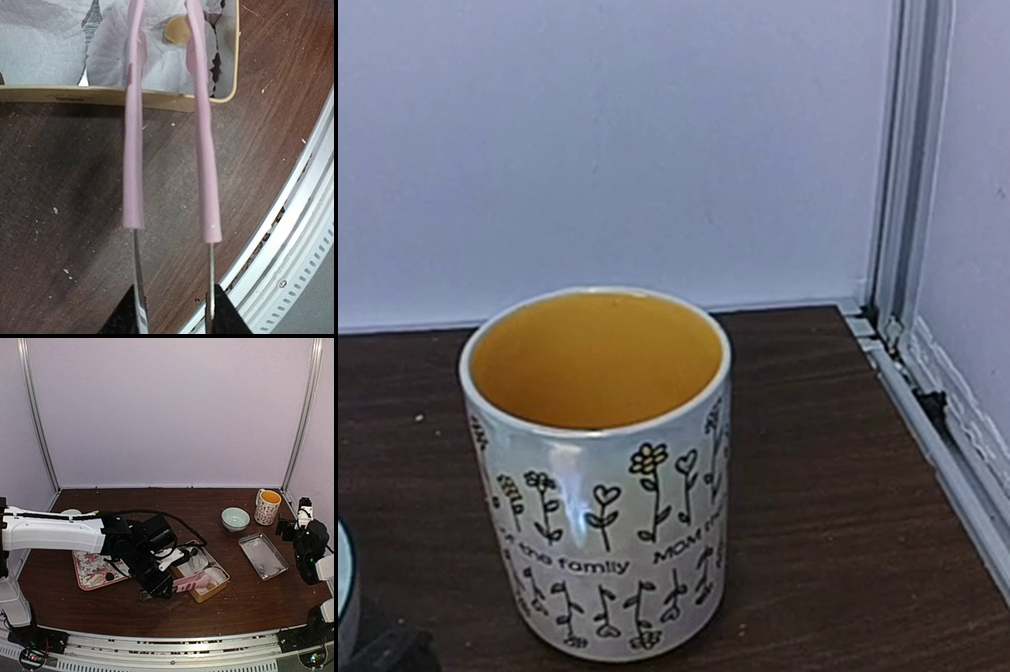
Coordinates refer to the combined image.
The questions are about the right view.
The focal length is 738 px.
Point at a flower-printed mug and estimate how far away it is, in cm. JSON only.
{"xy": [598, 463], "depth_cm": 20.1}
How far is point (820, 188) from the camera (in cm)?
50.2
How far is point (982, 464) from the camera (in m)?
0.421
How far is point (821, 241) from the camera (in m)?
0.520
